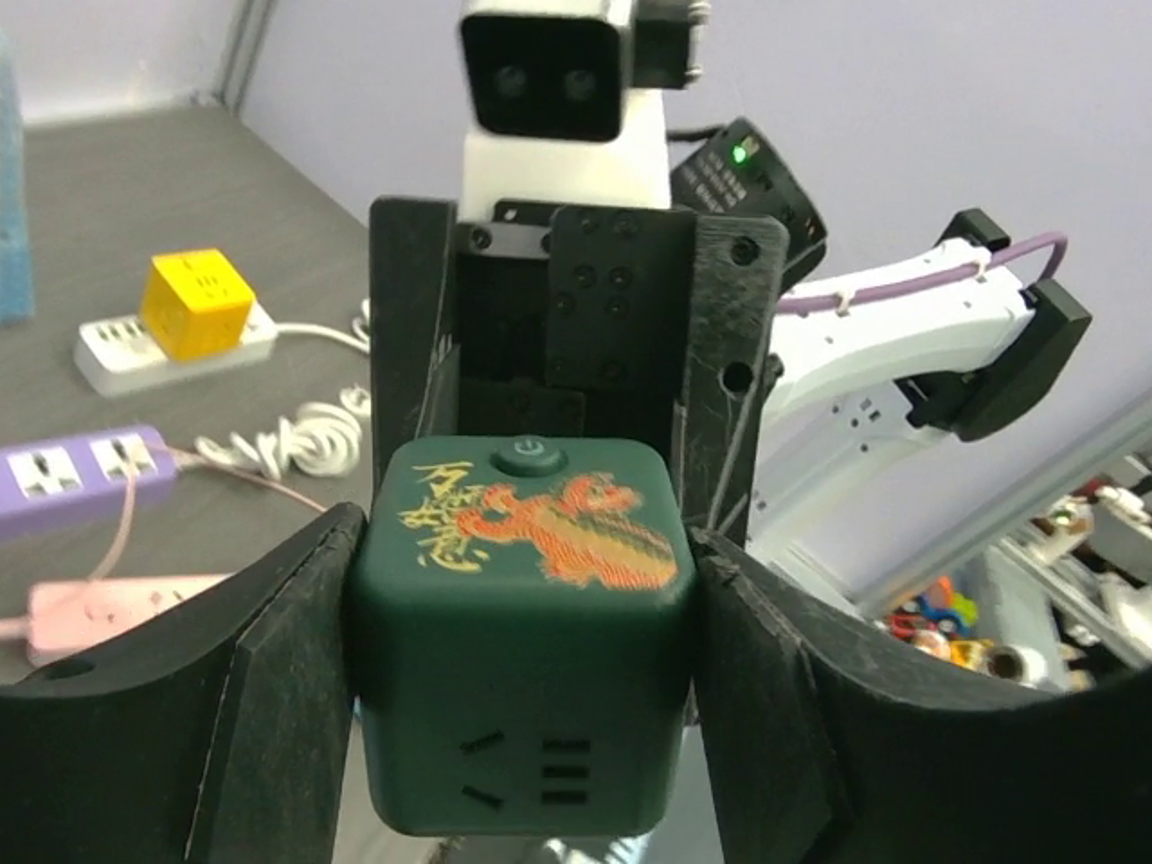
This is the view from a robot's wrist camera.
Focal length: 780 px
Suppose the image is cut down the middle and the two halves trade places. Would the cube at 200,297 then sit in the right-hand half?
Yes.

If the pink power strip at 83,612 had to be moved to sit on the centre marker, should it go right or left?
Right.

If you index the photo as a matrix with rows counted from the top, does the cube at 200,297 sit in an earlier row than the pink power strip at 83,612?
Yes.

